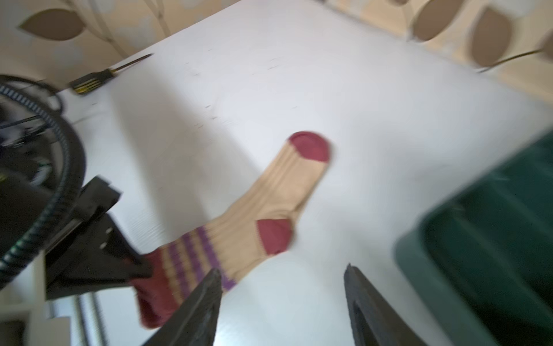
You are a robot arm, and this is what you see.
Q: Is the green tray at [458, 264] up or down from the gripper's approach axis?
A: down
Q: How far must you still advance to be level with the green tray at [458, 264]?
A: 9.3 cm
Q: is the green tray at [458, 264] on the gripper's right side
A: yep
